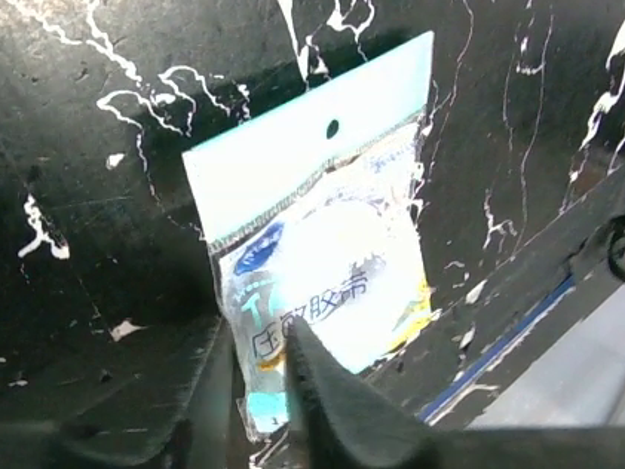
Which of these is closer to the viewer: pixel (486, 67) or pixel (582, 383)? Pixel (486, 67).
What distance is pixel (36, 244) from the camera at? Approximately 10.6 centimeters.
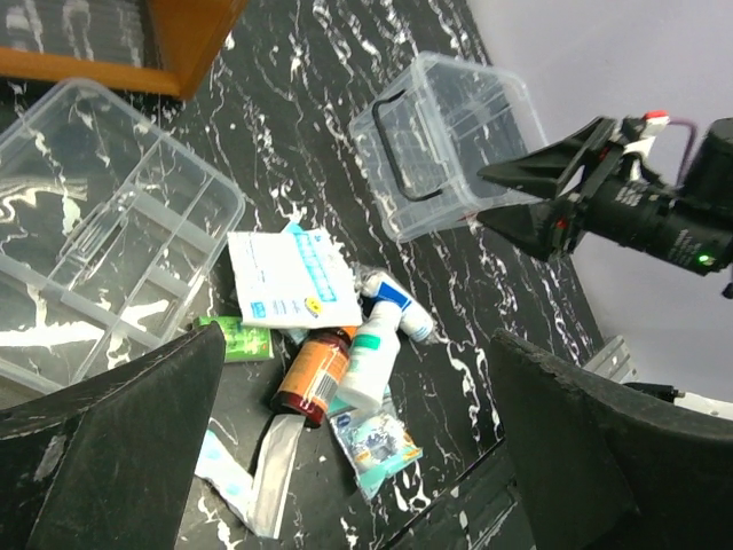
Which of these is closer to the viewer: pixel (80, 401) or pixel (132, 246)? Pixel (80, 401).
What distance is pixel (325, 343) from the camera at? Approximately 37.8 centimeters.
